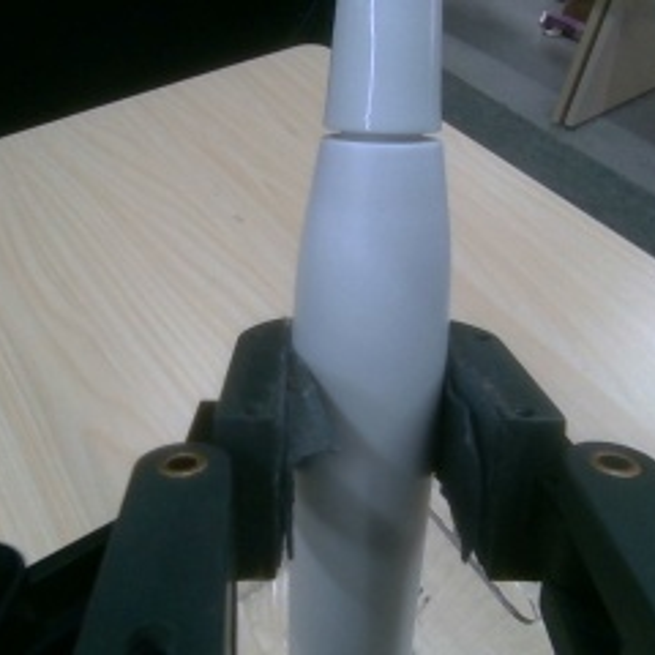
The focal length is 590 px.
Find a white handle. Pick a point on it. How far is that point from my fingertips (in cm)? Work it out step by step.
Where the fingertips would meet: at (353, 372), depth ≈ 11.2 cm
White handle: at (367, 328), depth ≈ 8.5 cm
Forward = object depth - fingertip depth = 8.5 - 11.2 = -2.7 cm
Right of the fingertips ≈ 0.0 cm
Down from the fingertips ≈ -0.8 cm
Distance = √(forward² + right² + down²) = √((-2.7)² + 0.0² + (-0.8)²) = 2.8 cm
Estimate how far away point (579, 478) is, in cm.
6.8
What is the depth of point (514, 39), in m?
2.157
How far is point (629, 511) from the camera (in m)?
0.062
